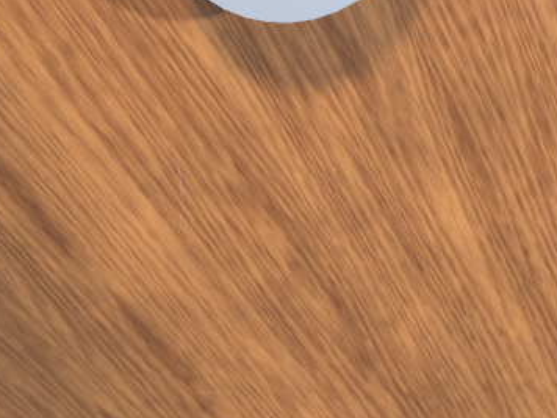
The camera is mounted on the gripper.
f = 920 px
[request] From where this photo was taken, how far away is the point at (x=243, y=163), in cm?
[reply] 42.9 cm, roughly.
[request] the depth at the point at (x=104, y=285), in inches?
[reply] The camera is 17.6 in from the point at (x=104, y=285).
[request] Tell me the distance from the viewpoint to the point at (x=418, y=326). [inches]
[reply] Looks like 19.9 in.
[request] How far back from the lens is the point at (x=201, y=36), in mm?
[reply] About 393 mm from the camera.
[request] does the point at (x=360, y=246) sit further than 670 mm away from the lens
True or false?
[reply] False
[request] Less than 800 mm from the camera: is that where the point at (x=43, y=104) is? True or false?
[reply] True
